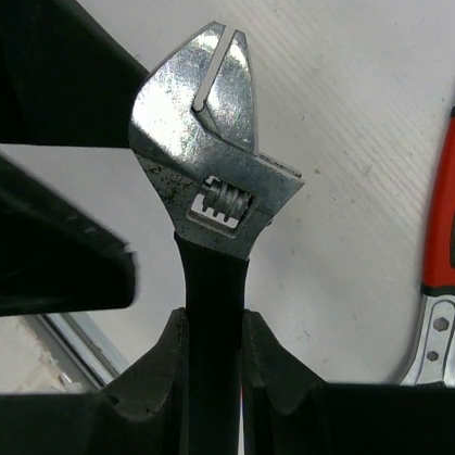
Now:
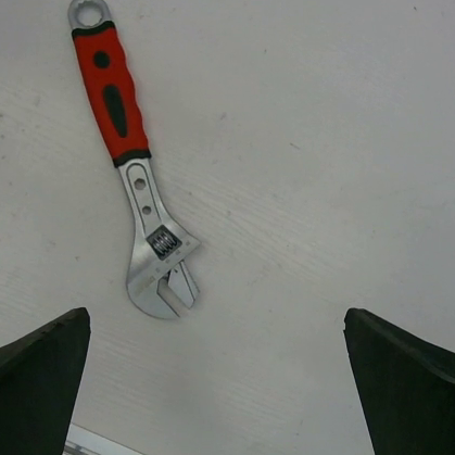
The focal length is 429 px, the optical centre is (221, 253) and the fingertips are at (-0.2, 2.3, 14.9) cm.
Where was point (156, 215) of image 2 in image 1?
[441, 365]
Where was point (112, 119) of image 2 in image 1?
[452, 242]
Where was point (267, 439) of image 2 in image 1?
out of view
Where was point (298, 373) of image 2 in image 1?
out of view
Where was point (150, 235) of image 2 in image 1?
[420, 384]
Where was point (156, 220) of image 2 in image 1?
[438, 373]
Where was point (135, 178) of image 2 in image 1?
[439, 315]
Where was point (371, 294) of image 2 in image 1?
out of view
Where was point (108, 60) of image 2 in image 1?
out of view
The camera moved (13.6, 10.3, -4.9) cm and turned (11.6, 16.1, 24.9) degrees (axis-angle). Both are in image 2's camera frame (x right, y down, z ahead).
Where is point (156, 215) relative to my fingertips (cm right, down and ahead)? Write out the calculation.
Match in image 1: (441, 365)
Lens distortion: small
With the camera's turn undone = (441, 365) rotated by (-11.6, -16.1, -24.9) degrees = (357, 368)
Disparity in x = 357 − 156 = 201 px
Pixels from centre = 357 − 221 = 136 px
Depth = (focal length × move right − pixels from centre × move ahead) ÷ disparity = (429 × 13.6 − 136 × (-4.9)) ÷ 201 = (5834.4 − (-666.4)) ÷ 201 = 6500.8 ÷ 201 = 32.3 cm
Right of the camera = (x − centre x) × depth ÷ focal length = (156 − 221) × 32.3 ÷ 429 = -4.9 cm
Down from the camera = (y − centre y) × depth ÷ focal length = (215 − 253) × 32.3 ÷ 429 = -2.9 cm
From the fingertips = (right, down, depth) − fingertips = (-4.9, -2.9, 32.3) − (-0.2, 2.3, 14.9) = (-4.7, -5.2, 17.4) cm
Between the fingers? no
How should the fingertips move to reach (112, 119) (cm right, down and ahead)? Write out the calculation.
Match in image 1: (452, 242)
Lens distortion: small
With the camera's turn undone = (452, 242) rotated by (-11.6, -16.1, -24.9) degrees = (311, 261)
Disparity in x = 311 − 112 = 199 px
Pixels from centre = 311 − 221 = 90 px
Depth = (focal length × move right − pixels from centre × move ahead) ÷ disparity = (429 × 13.6 − 90 × (-4.9)) ÷ 199 = (5834.4 − (-441)) ÷ 199 = 6275.4 ÷ 199 = 31.5 cm
Right of the camera = (x − centre x) × depth ÷ focal length = (112 − 221) × 31.5 ÷ 429 = -8.0 cm
Down from the camera = (y − centre y) × depth ÷ focal length = (119 − 253) × 31.5 ÷ 429 = -9.8 cm
From the fingertips = (right, down, depth) − fingertips = (-8.0, -9.8, 31.5) − (-0.2, 2.3, 14.9) = (-7.8, -12.1, 16.6) cm
Between the fingers? no
